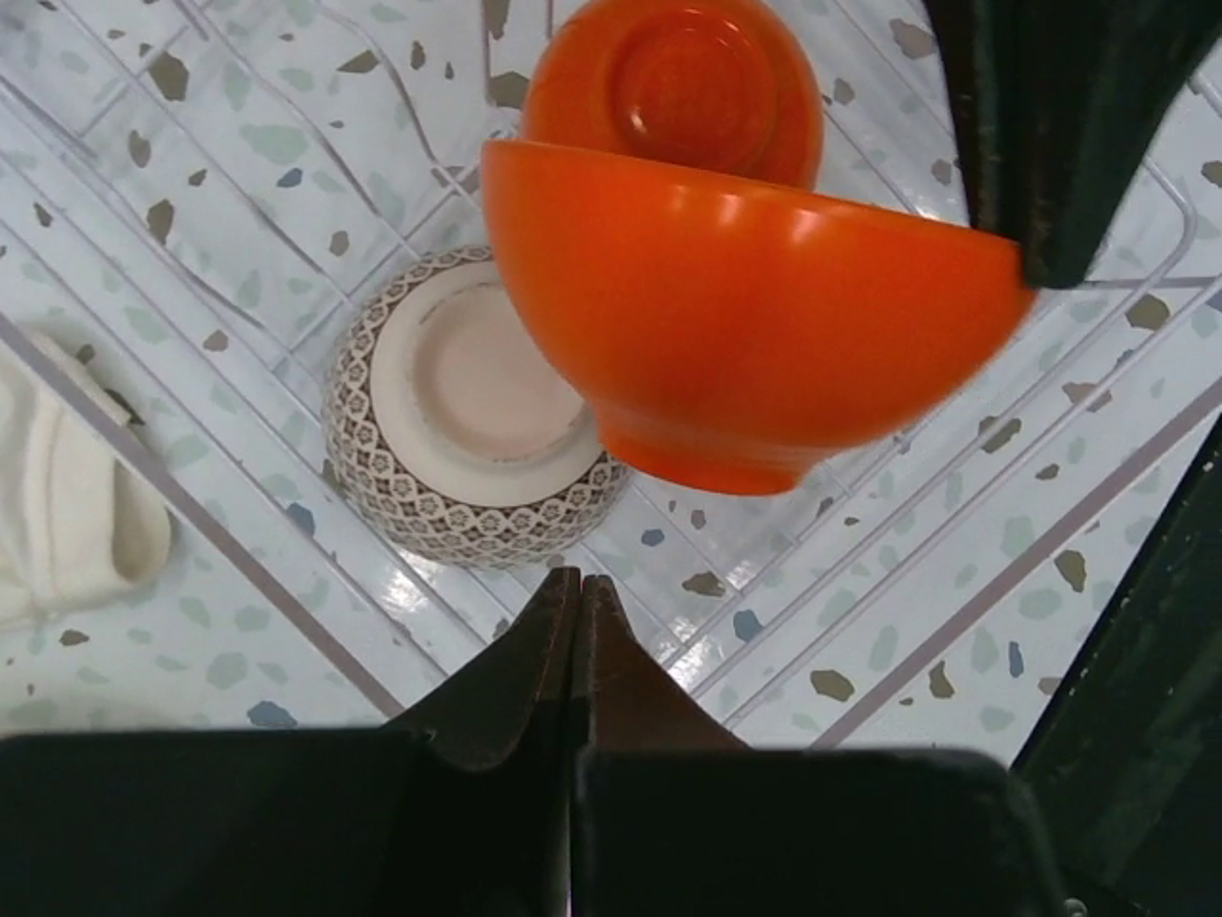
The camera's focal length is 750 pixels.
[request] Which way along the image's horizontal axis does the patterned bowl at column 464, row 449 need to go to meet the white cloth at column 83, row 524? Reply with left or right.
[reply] Left
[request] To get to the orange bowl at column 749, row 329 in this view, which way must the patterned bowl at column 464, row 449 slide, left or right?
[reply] Right
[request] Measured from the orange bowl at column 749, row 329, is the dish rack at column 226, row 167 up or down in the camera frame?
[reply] Up
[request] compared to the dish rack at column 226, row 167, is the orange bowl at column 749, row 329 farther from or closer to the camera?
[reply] Closer
